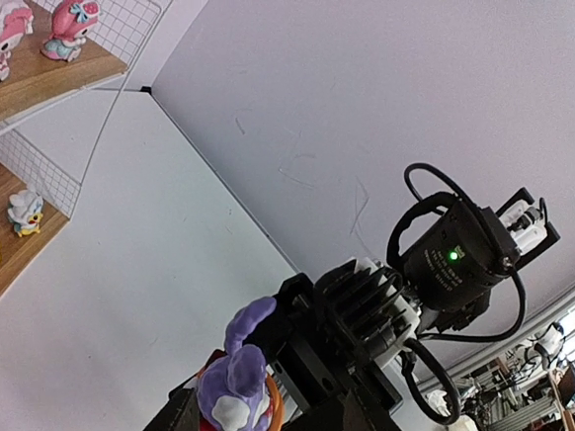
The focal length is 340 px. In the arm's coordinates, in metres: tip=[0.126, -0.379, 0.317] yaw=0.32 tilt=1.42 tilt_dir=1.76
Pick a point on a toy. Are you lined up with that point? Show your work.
Toy: pixel (235, 381)
Spot straight below the gripper: below the image
Error right in the image ≈ 0.001 m
Error up in the image ≈ 0.018 m
Image right, in the arm's axes = (cos(yaw), sin(yaw)) = (cos(0.32), sin(0.32)) = (0.949, 0.315)
Image up, in the arm's axes = (-sin(yaw), cos(yaw)) = (-0.315, 0.949)
Move = error right · image right + error up · image up = 0.001 · (0.949, 0.315) + 0.018 · (-0.315, 0.949) = (-0.005, 0.017) m
Target = tip + move = (0.126, -0.379) + (-0.005, 0.017) = (0.121, -0.362) m
Distance to move = √((-0.005)² + 0.017²) = 0.018 m
Lined up (within 0.02 m)? 0.018 < 0.02, so yes
